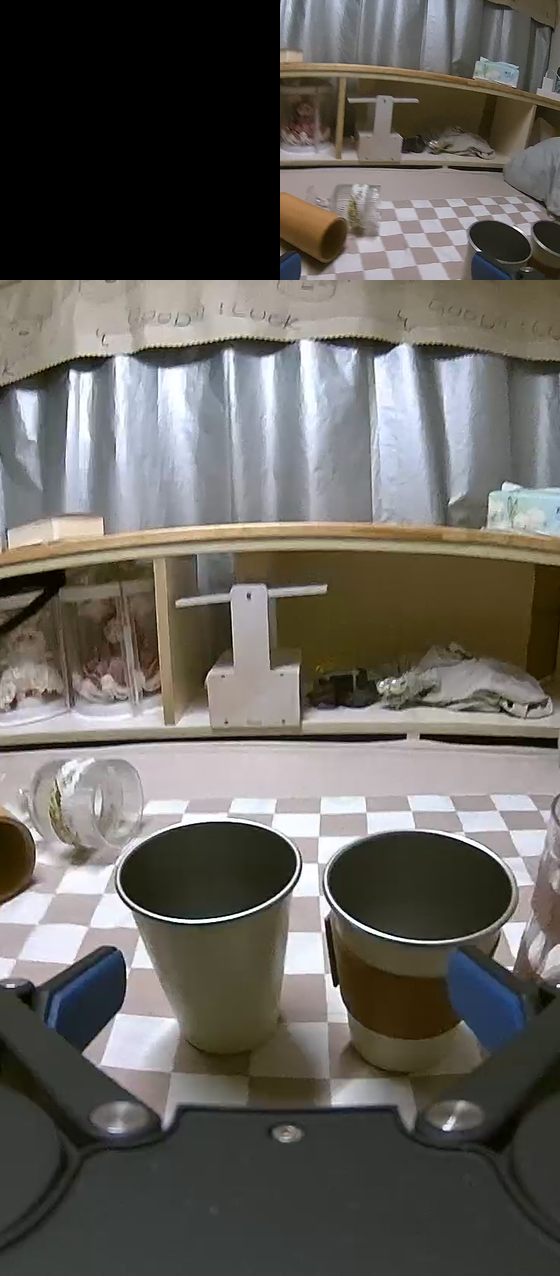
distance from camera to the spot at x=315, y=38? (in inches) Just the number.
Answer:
36.3
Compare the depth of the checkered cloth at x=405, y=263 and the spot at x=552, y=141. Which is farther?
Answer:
spot at x=552, y=141
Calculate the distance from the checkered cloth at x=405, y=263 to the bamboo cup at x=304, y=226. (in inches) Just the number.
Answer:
6.1
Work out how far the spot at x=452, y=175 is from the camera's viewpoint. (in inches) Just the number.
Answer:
33.6
